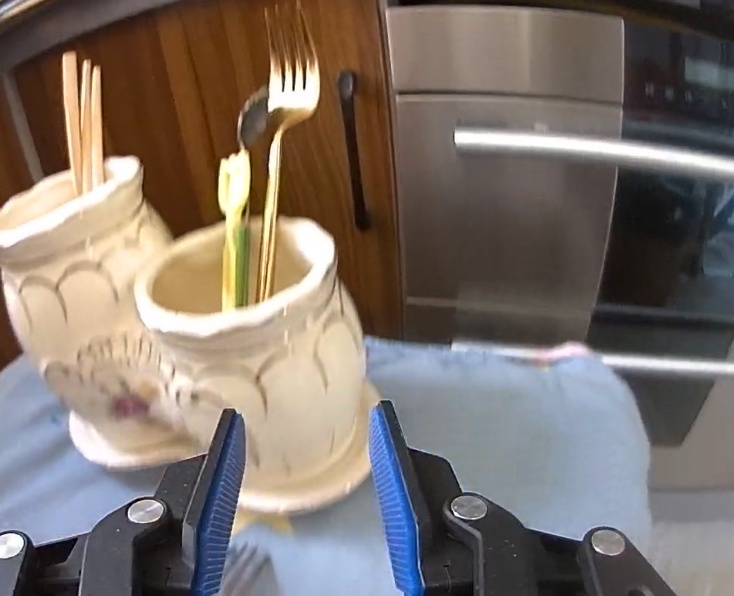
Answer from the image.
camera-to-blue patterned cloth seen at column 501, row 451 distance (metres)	0.228
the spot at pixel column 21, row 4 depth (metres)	0.285
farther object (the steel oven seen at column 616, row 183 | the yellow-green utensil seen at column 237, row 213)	steel oven
